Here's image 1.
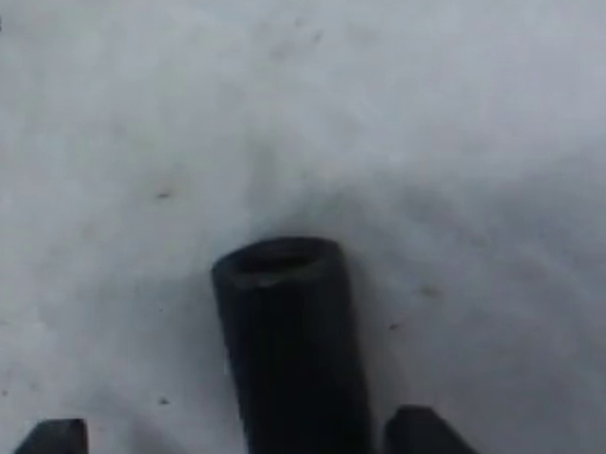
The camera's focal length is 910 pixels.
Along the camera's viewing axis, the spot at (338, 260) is 12.8 centimeters out.
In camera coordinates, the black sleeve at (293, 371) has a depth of 12.4 centimeters.
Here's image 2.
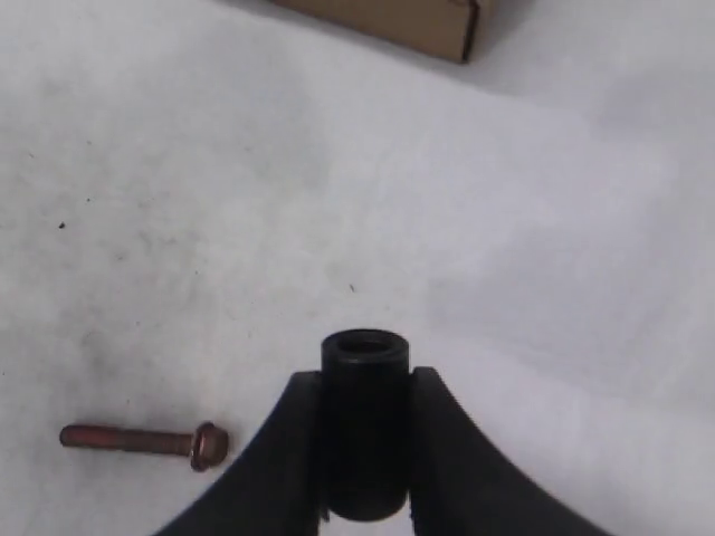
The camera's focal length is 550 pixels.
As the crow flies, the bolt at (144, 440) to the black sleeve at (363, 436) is 17.2 centimeters.
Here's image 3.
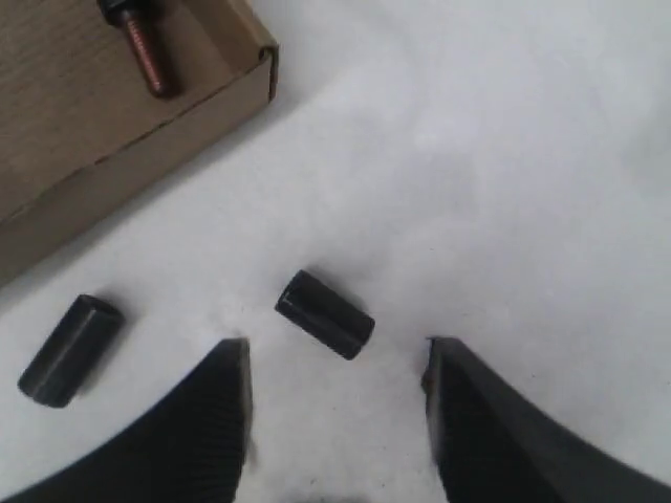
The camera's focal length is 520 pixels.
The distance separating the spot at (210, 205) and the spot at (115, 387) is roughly 7.3 centimeters.
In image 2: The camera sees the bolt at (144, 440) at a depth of 23.8 centimeters.
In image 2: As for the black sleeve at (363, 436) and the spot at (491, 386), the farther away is the spot at (491, 386).
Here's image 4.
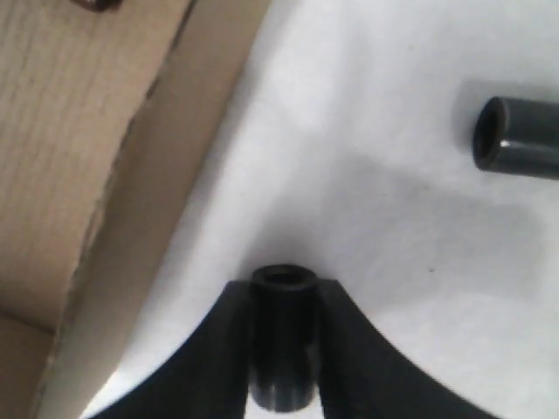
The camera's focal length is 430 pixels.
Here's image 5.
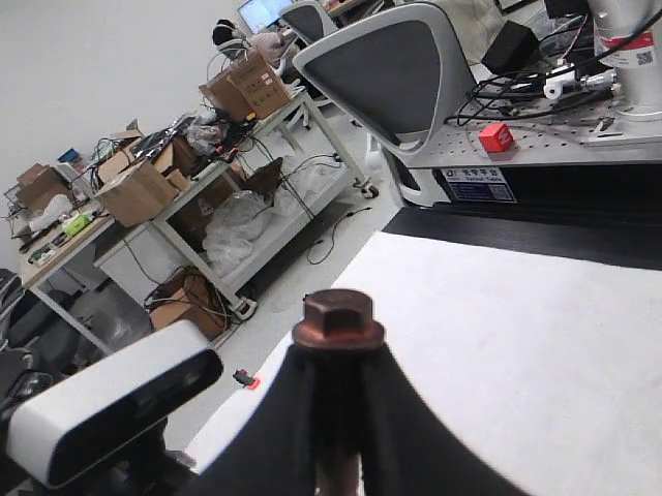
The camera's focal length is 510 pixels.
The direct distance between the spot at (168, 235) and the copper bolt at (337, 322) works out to 207.2 centimeters.
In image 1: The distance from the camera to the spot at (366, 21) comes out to 12.6 centimeters.
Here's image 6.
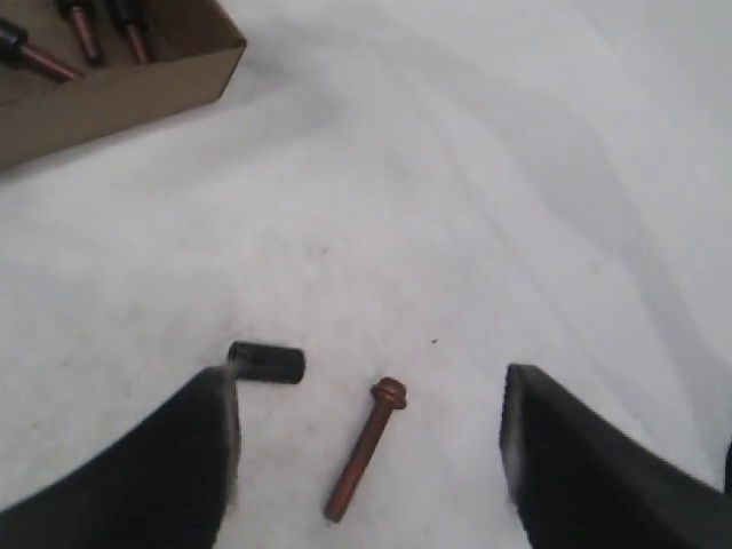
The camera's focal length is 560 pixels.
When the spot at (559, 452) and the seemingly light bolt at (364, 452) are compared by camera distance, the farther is the seemingly light bolt at (364, 452).
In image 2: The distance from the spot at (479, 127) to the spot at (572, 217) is 5.6 centimeters.
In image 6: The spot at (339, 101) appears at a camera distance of 34.6 centimeters.
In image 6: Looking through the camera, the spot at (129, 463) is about 8.0 centimeters away.
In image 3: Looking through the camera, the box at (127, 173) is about 15.6 centimeters away.
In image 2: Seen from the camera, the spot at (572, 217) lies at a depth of 23.8 centimeters.
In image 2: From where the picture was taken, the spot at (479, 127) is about 24.7 centimeters away.
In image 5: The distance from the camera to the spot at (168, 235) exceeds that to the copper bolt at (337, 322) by 195.8 centimeters.
